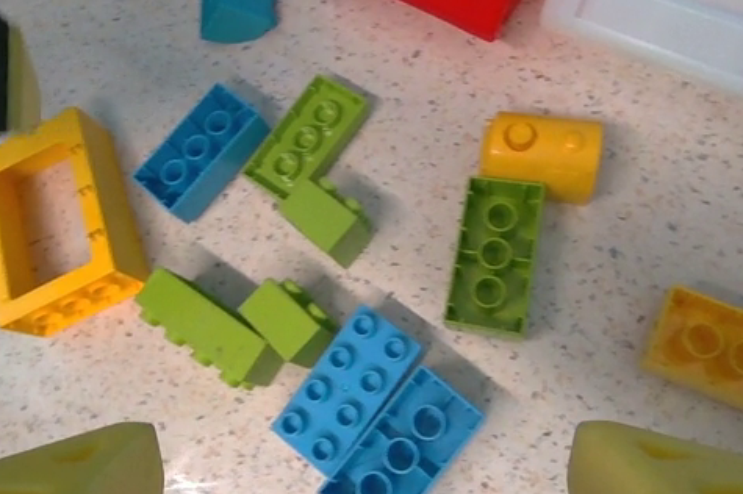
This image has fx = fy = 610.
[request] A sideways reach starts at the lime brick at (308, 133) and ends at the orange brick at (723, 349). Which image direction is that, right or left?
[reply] right
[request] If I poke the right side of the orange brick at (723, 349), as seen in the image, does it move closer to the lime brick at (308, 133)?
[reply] yes
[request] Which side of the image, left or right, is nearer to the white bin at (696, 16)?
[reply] right
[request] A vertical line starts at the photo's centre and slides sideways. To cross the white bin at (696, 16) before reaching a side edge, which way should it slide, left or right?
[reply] right
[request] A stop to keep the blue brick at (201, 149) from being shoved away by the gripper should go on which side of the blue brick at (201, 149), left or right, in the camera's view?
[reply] left
